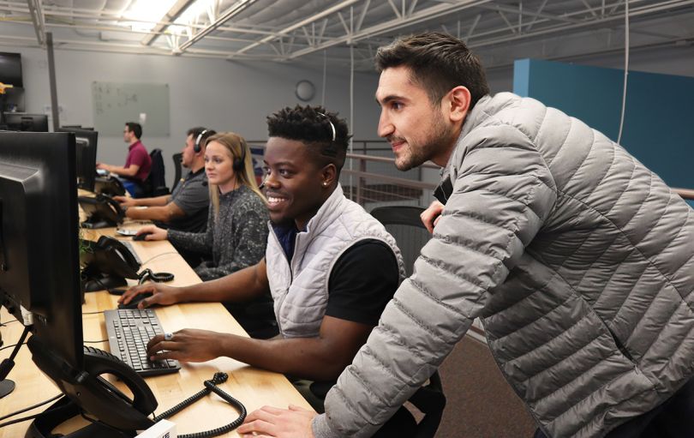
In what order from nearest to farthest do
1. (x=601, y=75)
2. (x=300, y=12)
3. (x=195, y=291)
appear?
(x=195, y=291)
(x=601, y=75)
(x=300, y=12)

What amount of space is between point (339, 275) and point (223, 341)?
1.03 feet

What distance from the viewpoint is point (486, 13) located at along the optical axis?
27.1 ft

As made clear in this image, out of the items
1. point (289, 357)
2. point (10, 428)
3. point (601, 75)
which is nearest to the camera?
point (10, 428)

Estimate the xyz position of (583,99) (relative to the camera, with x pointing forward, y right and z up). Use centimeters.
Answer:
(562, 243, 123)

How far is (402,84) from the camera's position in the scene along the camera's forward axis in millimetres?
1093

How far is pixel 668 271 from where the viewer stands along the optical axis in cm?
100

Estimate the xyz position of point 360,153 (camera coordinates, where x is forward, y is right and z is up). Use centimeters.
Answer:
(1168, 28, 141)

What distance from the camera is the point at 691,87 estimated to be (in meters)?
6.63

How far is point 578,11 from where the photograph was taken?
7.25 meters

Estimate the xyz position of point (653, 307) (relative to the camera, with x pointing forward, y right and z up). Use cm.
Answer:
(100, 56, -16)

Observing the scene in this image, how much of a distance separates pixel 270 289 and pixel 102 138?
352 inches

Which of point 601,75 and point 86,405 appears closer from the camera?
point 86,405

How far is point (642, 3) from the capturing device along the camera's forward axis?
672 cm

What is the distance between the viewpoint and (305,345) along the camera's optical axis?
1.29 m

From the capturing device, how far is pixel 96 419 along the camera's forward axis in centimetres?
98

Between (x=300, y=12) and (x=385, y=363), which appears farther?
(x=300, y=12)

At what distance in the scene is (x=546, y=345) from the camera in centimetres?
103

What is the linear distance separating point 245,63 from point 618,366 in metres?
10.6

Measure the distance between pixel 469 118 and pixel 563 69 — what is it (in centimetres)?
476

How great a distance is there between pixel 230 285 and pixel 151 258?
845 mm

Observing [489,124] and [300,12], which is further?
[300,12]

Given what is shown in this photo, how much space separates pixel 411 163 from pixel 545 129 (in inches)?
11.2
